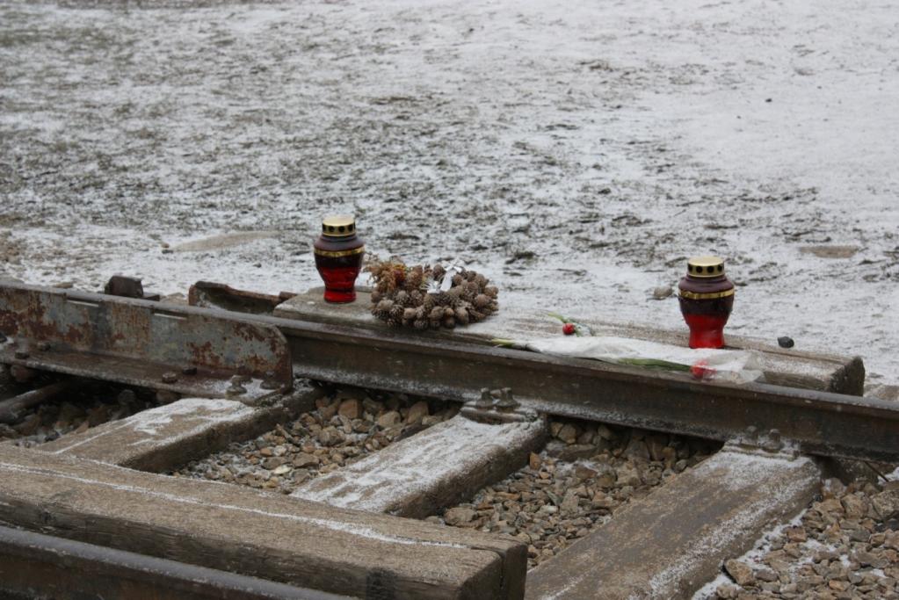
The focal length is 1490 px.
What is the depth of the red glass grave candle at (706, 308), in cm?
489.1
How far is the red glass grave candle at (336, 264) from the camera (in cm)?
555.1
